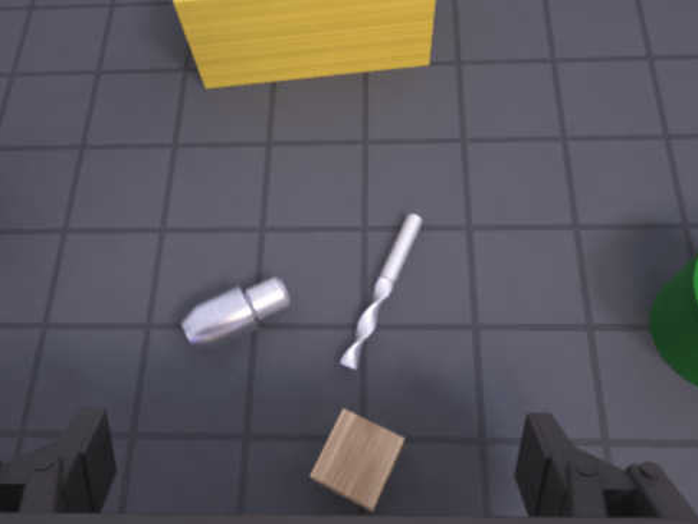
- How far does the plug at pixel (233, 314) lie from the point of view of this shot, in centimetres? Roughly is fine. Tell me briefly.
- Looks like 22 cm.
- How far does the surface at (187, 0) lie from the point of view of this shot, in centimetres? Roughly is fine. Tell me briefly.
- Looks like 23 cm.
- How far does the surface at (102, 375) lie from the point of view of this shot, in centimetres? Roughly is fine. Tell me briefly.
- Looks like 23 cm.
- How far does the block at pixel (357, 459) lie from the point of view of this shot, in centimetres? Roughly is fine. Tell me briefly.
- Looks like 19 cm.
